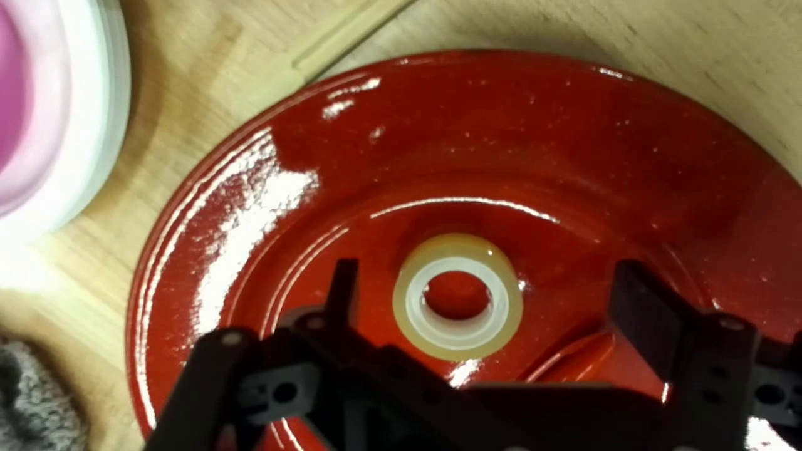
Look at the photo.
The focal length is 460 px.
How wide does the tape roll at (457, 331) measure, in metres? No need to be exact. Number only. 0.05
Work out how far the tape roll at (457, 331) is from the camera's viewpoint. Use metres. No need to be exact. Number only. 0.17
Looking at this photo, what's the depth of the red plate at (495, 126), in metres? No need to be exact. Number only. 0.14
